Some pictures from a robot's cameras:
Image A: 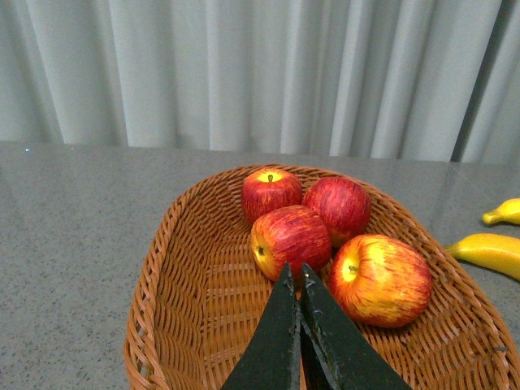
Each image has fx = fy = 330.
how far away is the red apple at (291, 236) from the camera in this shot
Close to 26.8 cm.
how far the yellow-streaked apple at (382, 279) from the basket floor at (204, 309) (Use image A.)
Roughly 14.4 cm in a straight line.
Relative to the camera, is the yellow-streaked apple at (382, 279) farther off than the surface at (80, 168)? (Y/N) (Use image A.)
N
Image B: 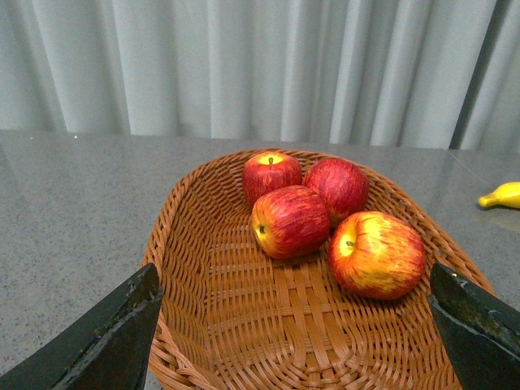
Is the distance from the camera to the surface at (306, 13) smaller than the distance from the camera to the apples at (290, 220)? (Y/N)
N
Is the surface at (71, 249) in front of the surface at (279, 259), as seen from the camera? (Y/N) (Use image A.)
N
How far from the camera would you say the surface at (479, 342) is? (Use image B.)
Estimated at 7.9 cm.
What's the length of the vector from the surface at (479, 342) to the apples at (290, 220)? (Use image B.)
Estimated: 19.9 cm.
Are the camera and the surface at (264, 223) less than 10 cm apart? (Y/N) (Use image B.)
N
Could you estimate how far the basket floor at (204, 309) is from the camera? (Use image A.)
Maybe 27.1 cm.
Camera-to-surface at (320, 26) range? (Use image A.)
I'd say 55.0 cm.
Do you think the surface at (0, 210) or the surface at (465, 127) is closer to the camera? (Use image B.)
The closer one is the surface at (0, 210).
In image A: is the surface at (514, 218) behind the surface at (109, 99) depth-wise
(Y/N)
N
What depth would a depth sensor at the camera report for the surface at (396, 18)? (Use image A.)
The surface at (396, 18) sits about 54.2 cm away.
